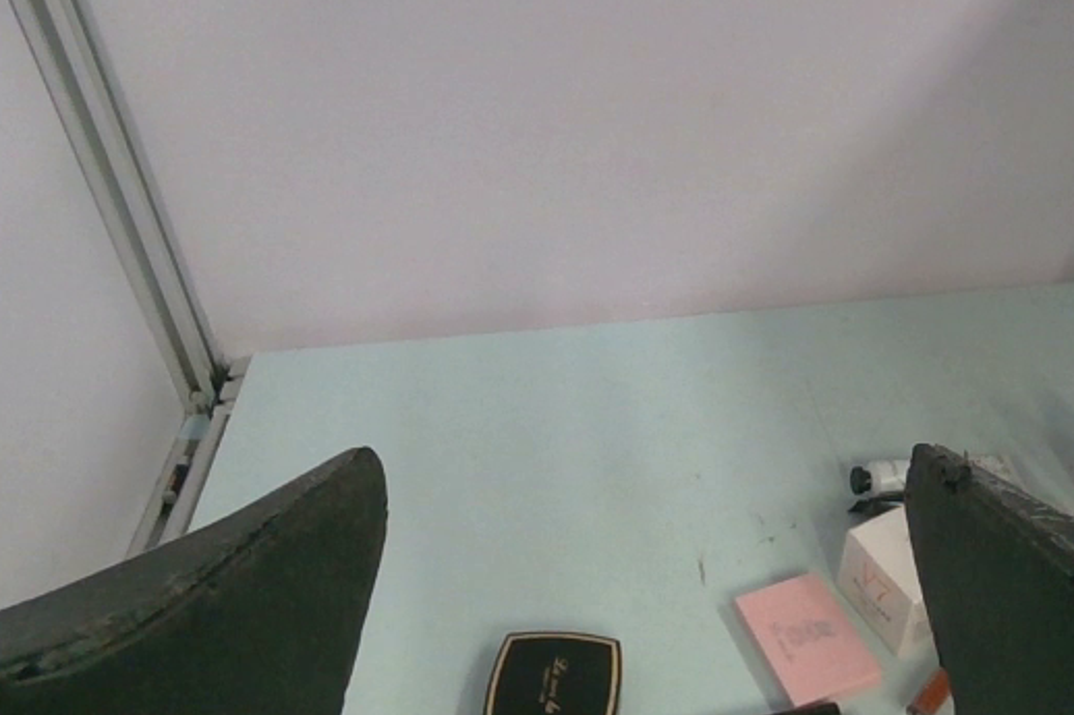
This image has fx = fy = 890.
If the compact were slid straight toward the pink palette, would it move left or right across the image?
Right

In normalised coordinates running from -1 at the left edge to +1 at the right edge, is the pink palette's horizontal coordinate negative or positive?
Positive

